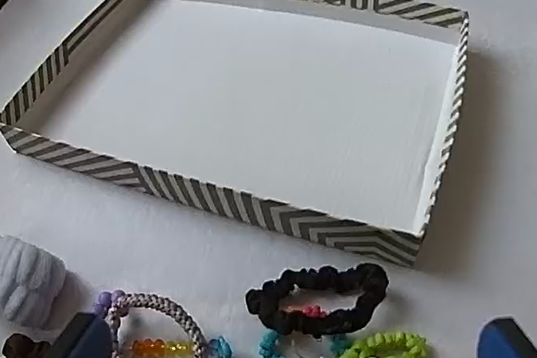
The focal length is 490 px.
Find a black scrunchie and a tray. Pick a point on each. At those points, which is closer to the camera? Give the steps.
Black scrunchie: pixel (367, 279), depth ≈ 25.0 cm
Tray: pixel (288, 107), depth ≈ 36.2 cm
Compare the depths: 25.0 < 36.2
Closer: black scrunchie
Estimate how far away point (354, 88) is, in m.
0.370
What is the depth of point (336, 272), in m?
0.268
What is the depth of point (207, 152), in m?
0.340
